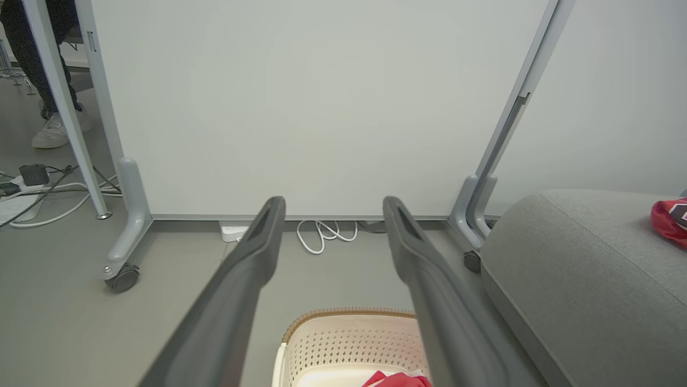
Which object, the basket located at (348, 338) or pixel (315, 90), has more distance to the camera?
pixel (315, 90)
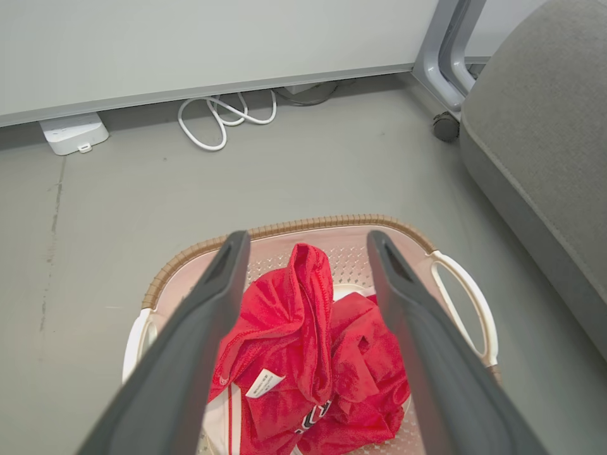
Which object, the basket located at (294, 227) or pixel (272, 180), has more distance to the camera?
pixel (272, 180)
